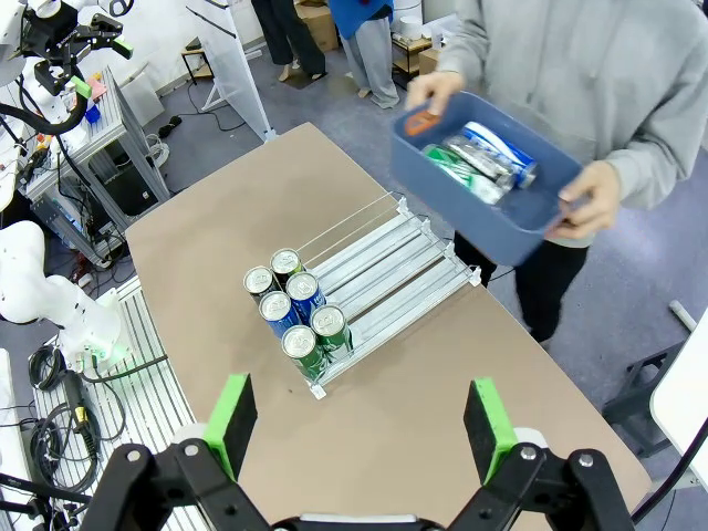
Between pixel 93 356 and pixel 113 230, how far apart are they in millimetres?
1325

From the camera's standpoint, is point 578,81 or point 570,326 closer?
point 578,81

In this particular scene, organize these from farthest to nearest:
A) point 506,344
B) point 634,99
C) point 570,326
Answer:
point 570,326, point 506,344, point 634,99

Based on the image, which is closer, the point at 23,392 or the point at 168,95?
the point at 23,392

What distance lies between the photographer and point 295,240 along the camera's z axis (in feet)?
2.80

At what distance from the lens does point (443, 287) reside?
0.75 metres

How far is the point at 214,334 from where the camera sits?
76.3 cm

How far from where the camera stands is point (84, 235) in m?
1.87

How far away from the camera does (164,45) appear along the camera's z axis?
8.523ft

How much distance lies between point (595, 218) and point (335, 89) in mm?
2514

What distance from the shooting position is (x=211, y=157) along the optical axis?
7.729ft

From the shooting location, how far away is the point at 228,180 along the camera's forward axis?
0.98 meters

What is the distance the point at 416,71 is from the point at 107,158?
2.02 metres

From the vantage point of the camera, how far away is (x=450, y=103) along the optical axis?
605mm

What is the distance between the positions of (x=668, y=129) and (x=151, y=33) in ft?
11.00

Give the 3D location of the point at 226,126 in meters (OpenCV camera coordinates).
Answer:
(-0.871, -1.023, 2.512)

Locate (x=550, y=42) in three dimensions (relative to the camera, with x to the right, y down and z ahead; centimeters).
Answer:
(29.2, -34.5, 46.7)

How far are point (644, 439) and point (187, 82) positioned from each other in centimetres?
393.7

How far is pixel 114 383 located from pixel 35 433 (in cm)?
31.1

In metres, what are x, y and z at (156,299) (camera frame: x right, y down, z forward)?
(-0.443, 0.053, 0.822)

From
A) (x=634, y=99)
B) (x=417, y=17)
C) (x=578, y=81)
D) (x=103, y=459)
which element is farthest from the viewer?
(x=417, y=17)

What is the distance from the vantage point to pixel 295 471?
61.2 centimetres

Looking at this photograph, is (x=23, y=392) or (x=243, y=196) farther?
(x=23, y=392)
